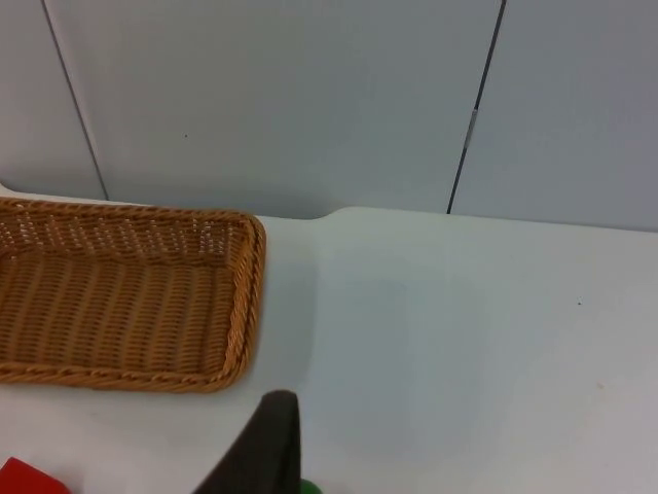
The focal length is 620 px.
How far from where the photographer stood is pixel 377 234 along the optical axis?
2.277 feet

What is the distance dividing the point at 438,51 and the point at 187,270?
12.51 inches

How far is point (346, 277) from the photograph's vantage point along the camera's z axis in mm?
653

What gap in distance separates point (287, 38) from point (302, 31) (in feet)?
0.054

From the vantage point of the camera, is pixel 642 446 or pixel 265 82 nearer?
pixel 642 446

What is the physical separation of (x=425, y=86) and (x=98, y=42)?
1.013 ft

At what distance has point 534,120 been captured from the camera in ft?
1.988

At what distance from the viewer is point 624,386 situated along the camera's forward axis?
0.577 m

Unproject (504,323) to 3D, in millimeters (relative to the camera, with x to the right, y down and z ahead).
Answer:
(174, 58, 619)

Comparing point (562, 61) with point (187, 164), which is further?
point (187, 164)

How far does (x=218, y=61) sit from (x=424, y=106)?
0.200 m

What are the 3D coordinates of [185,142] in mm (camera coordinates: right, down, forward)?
(-153, -132, 678)

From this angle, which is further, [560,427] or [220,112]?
[220,112]

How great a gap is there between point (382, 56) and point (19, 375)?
40.8 cm

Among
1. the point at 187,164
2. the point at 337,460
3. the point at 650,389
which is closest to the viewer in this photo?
the point at 337,460

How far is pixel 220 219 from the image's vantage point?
1.996 ft

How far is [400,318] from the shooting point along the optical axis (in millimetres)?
620

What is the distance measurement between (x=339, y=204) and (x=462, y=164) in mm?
148

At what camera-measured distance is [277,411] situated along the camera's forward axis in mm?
104

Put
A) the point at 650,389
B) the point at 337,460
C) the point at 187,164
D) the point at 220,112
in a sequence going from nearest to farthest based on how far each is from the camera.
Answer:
the point at 337,460, the point at 650,389, the point at 220,112, the point at 187,164

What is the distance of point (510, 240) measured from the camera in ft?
2.275

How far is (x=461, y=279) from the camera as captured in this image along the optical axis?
655 mm

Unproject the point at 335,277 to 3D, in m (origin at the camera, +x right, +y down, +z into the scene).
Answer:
(0.008, 0.013, 0.652)
